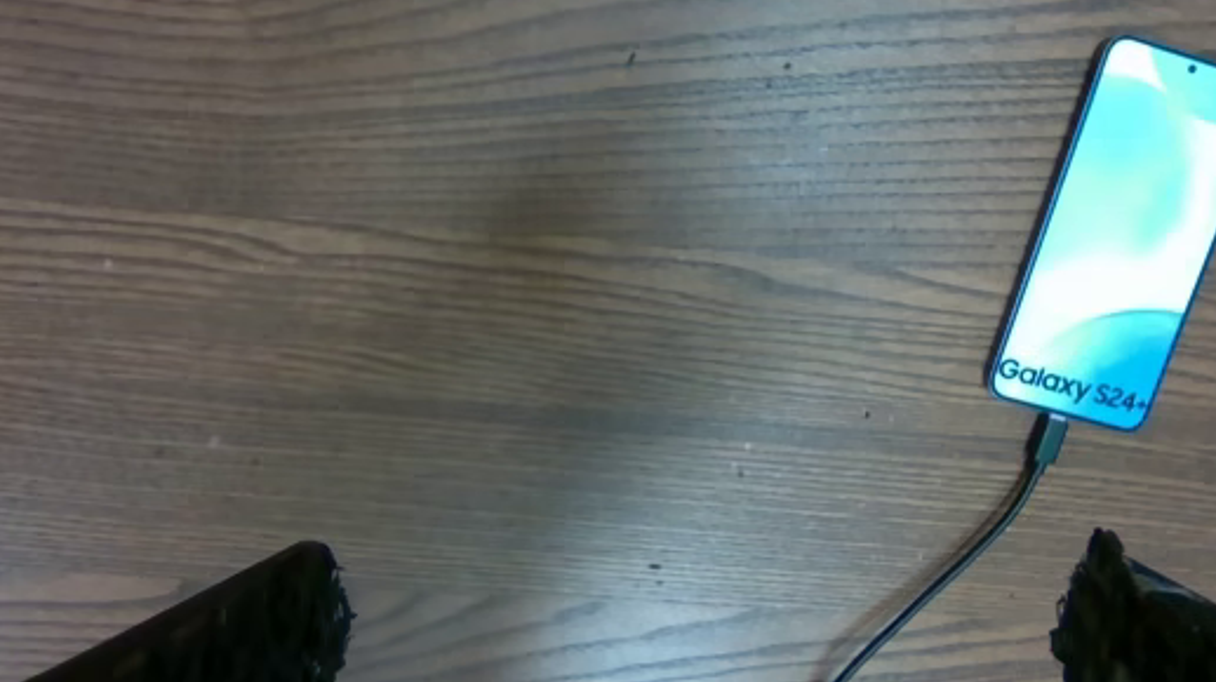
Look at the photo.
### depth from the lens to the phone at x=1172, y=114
12.3 inches.

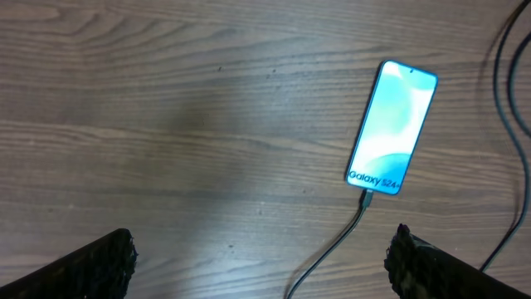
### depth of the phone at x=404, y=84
12.7 inches.

